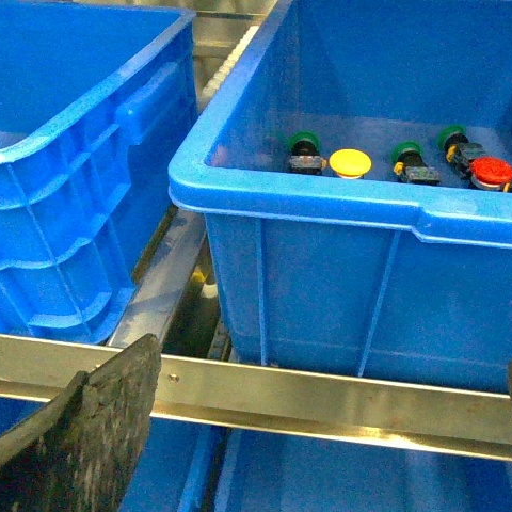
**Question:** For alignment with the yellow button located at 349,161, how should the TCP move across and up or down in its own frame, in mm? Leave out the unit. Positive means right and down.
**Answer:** (+49, +65)

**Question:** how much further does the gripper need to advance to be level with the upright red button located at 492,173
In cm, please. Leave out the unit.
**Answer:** 37.9

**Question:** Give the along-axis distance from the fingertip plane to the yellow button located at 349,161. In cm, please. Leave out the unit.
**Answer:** 36.9

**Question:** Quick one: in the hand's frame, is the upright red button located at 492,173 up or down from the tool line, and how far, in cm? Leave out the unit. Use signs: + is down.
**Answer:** +8.1

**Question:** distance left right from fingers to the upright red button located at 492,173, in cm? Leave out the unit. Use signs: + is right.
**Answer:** +21.0

